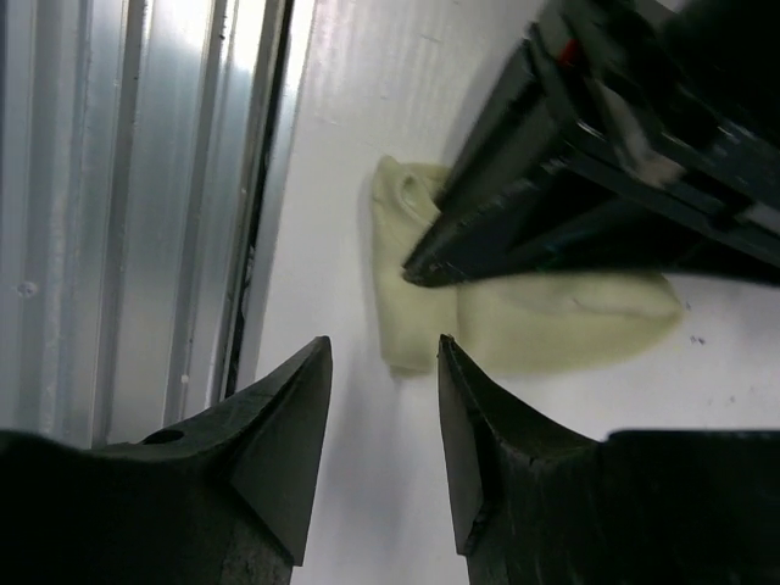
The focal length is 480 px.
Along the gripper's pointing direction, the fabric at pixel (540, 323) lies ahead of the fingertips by 27 mm.
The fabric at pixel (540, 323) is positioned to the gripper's right.
